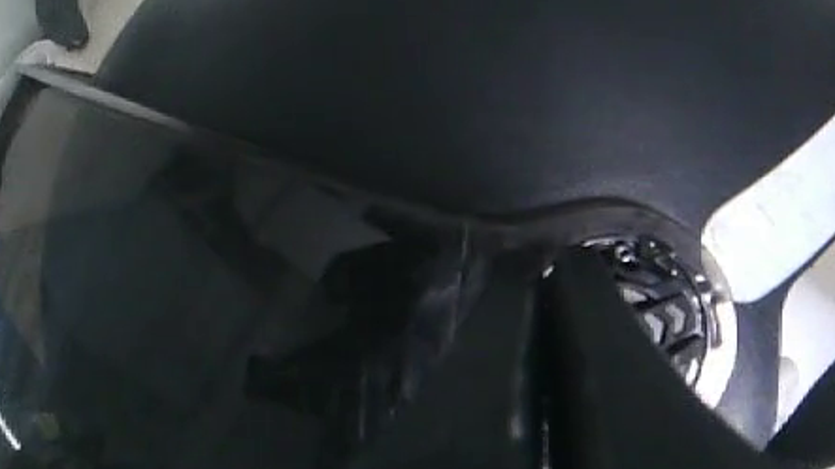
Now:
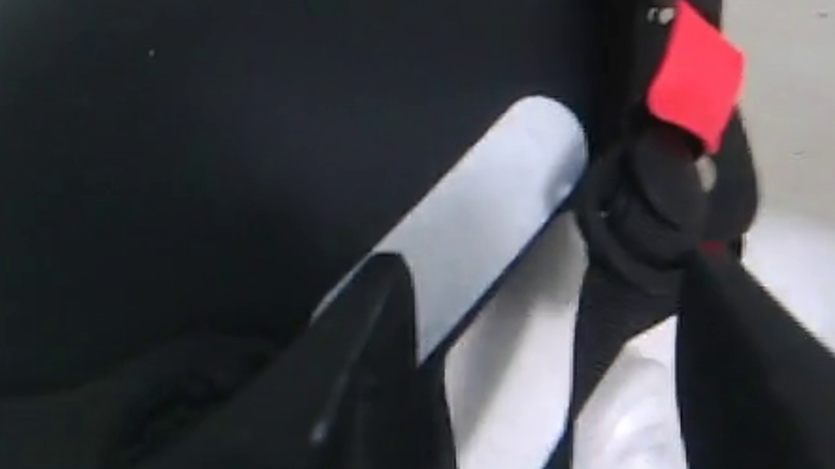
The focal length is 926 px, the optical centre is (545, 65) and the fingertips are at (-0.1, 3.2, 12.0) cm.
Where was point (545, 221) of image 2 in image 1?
out of view
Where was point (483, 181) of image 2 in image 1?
[832, 152]
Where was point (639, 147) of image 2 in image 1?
out of view
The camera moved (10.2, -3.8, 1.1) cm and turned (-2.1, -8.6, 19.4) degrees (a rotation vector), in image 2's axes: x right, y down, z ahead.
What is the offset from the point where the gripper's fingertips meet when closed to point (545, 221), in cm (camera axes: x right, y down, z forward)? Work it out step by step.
In image 1: out of view, so can't triangulate
Estimated depth: about 17.6 cm
Right of the camera = (x - centre x) * depth / focal length = (545 - 545) * 17.6 / 926 = 0.0 cm
Down from the camera = (y - centre y) * depth / focal length = (221 - 65) * 17.6 / 926 = 3.0 cm
From the fingertips = (right, down, depth) - fingertips = (0.0, 3.0, 17.6) - (-0.1, 3.2, 12.0) = (0.1, -0.2, 5.6) cm
Between the fingers? no
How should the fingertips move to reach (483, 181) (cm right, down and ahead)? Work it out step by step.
In image 1: (832, 152)
Lens distortion: small
With the camera's turn undone = (832, 152) rotated by (2.1, 8.6, -19.4) degrees = (998, -8)
Disparity in x = 998 - 483 = 515 px
Pixels from centre = 998 - 545 = 453 px
Depth = (focal length * move right - pixels from centre * move ahead) / disparity = (926 * 10.2 - 453 * 1.1) / 515 = (9445.2 - 498.3) / 515 = 8946.9 / 515 = 17.4 cm
Right of the camera = (x - centre x) * depth / focal length = (483 - 545) * 17.4 / 926 = -1.2 cm
Down from the camera = (y - centre y) * depth / focal length = (181 - 65) * 17.4 / 926 = 2.2 cm
From the fingertips = (right, down, depth) - fingertips = (-1.2, 2.2, 17.4) - (-0.1, 3.2, 12.0) = (-1.1, -1.0, 5.4) cm
Between the fingers? no
